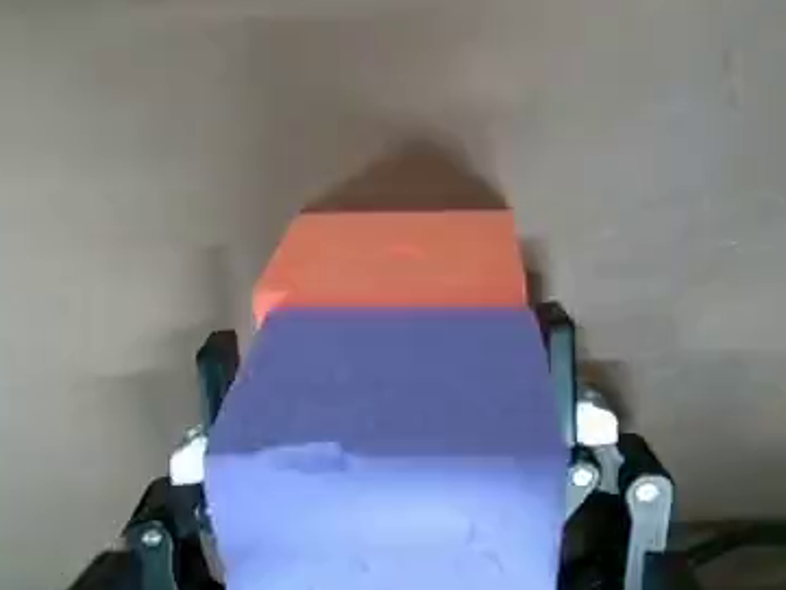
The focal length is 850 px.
alignment offset from the gripper axis to the orange block @ (393, 262):
left 0.5 cm; up 4.9 cm
remaining fingertip advance to the orange block @ (393, 262):
5.3 cm
